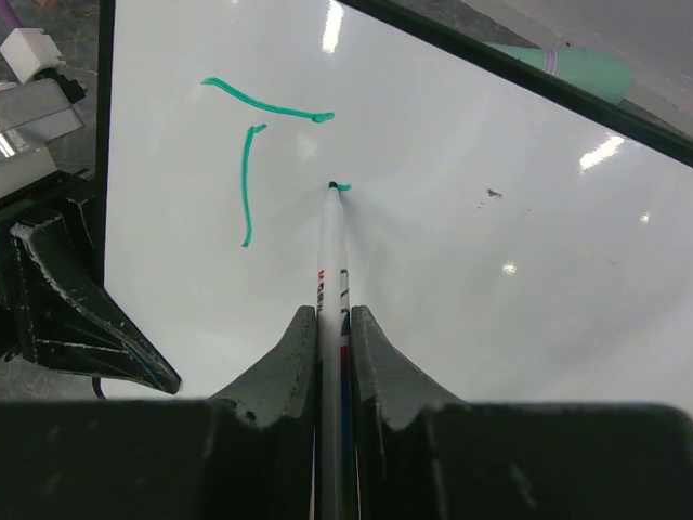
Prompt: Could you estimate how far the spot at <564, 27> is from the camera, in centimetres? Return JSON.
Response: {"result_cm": 41.3}

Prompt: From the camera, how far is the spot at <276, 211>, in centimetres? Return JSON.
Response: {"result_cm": 19.2}

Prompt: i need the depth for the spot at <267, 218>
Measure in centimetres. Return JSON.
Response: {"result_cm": 19.5}

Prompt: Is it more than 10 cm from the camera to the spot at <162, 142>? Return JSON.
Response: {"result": true}

